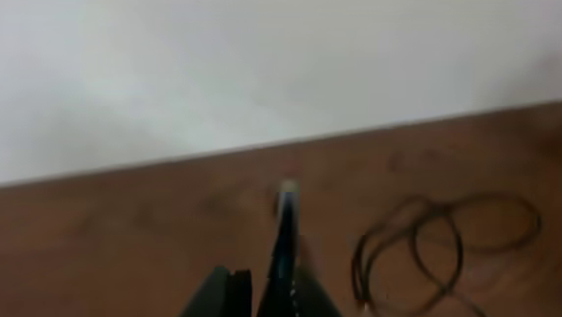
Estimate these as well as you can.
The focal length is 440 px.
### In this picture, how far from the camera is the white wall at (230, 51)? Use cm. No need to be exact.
approximately 60 centimetres

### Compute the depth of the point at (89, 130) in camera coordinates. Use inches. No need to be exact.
approximately 25 inches

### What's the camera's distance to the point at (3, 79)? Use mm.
approximately 525 millimetres

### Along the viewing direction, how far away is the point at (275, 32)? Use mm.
approximately 604 millimetres

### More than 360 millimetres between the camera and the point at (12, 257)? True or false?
true

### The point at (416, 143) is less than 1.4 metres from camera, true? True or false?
true

